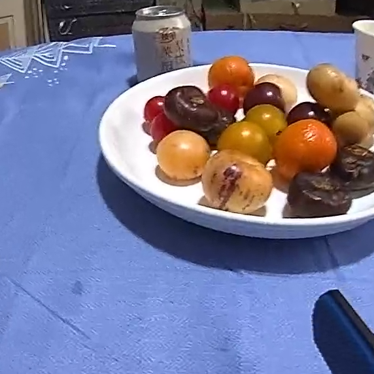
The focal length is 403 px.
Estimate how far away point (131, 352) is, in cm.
19.0
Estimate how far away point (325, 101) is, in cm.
28.3
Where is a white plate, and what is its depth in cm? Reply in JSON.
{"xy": [126, 138], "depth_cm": 32.2}
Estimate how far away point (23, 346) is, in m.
0.20
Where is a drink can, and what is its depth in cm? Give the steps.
Pixel: (162, 44)
Edges: (134, 45), (191, 39)
Span in the image = sqrt((191 - 134)**2 + (45 - 39)**2) = 57 px
Actual span ~ 6.1 cm
Distance from the camera = focal length * actual span / span in the image = 403 * 6.1 / 57 = 43.1 cm
